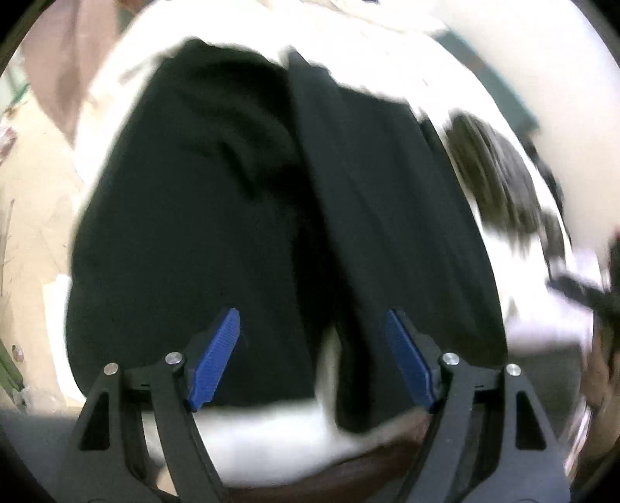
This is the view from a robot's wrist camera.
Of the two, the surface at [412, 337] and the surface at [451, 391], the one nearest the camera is the surface at [451, 391].
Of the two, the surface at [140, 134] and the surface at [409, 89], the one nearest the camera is the surface at [140, 134].
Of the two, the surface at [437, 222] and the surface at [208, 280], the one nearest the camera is the surface at [208, 280].
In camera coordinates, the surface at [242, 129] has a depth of 253 mm.
